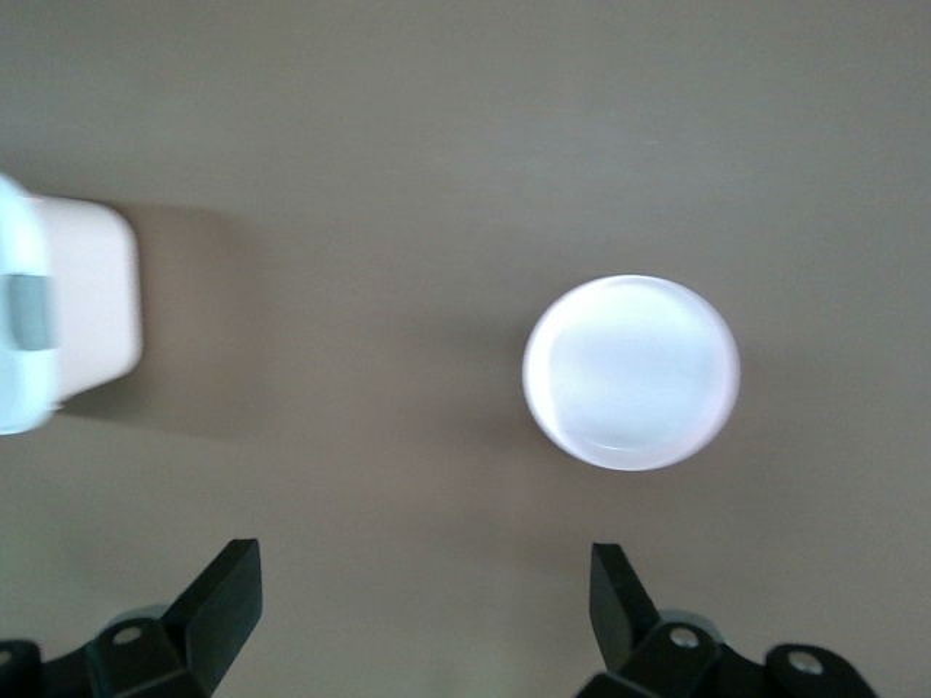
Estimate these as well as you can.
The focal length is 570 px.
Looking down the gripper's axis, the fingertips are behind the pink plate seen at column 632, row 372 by 36 centimeters.
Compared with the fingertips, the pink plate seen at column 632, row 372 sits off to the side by 17 centimeters right.
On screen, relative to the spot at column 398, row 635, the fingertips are higher.
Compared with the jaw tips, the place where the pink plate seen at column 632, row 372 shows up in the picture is higher.
